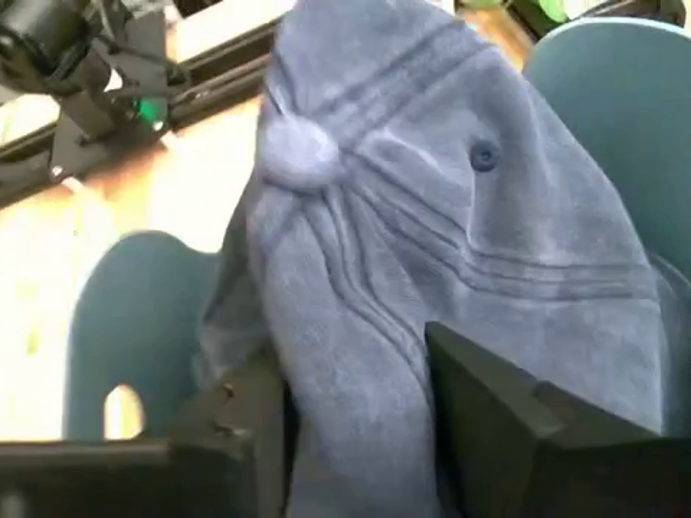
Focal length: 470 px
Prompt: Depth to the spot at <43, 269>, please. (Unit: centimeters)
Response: 39.3 cm

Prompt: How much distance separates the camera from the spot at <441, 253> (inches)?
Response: 4.2 in

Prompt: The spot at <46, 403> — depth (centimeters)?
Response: 32.2 cm

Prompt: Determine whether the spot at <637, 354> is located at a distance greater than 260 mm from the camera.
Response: no

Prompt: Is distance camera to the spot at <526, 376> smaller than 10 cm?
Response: yes

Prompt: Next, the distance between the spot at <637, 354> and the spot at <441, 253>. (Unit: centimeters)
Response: 6.8 cm

